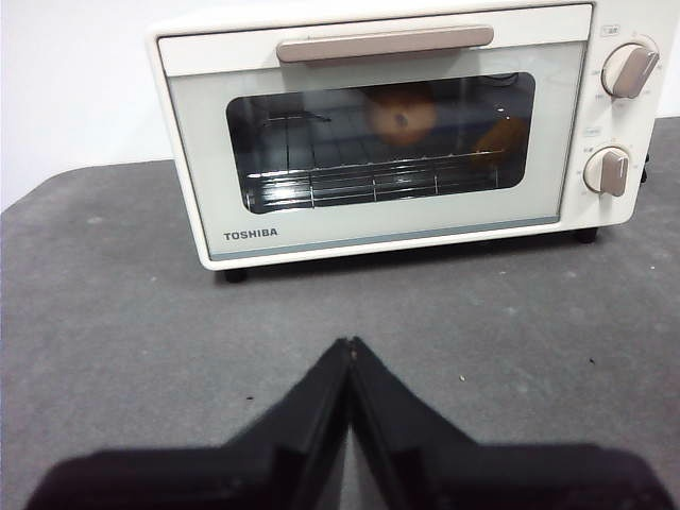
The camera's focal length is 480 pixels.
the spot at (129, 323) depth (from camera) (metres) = 0.378
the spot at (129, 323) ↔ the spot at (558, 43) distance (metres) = 0.374
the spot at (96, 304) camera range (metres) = 0.404
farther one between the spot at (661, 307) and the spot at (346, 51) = spot at (661, 307)
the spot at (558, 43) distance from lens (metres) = 0.331
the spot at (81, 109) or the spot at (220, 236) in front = spot at (220, 236)
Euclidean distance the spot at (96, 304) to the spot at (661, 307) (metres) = 0.438
